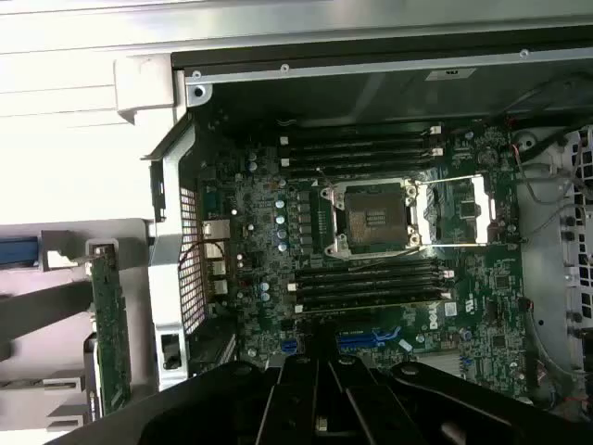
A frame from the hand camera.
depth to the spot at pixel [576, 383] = 35.8 cm
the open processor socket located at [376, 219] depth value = 35.4 cm
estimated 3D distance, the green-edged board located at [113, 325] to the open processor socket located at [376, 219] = 25.9 cm
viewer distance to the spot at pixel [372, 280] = 35.4 cm
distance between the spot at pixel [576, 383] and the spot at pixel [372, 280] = 22.9 cm
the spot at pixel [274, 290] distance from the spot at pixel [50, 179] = 25.7 cm
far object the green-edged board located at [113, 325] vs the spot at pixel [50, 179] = the spot at pixel [50, 179]
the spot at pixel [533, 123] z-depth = 37.2 cm
